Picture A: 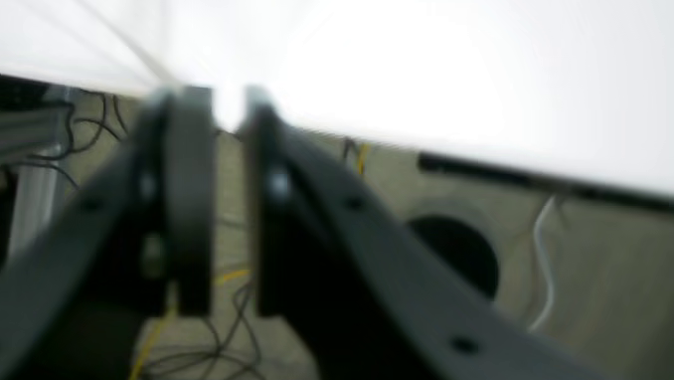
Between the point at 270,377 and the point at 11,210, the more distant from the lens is the point at 270,377.
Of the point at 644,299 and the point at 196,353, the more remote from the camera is the point at 644,299.
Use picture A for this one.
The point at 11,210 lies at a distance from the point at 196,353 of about 0.401 m.
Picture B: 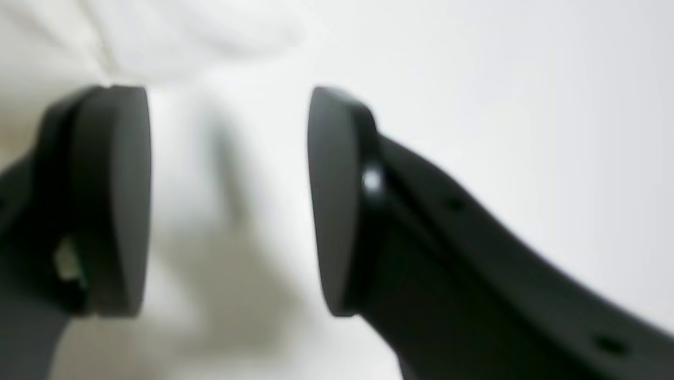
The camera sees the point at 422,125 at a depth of 0.208 m.
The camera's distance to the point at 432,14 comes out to 0.213 m.
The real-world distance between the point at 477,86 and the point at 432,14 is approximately 0.031 m.
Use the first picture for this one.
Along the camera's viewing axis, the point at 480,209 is 1.026 m out.
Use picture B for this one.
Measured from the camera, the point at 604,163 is 0.220 m away.
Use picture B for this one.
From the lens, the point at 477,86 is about 0.214 m away.
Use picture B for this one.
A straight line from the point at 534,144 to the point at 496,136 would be 0.014 m long.
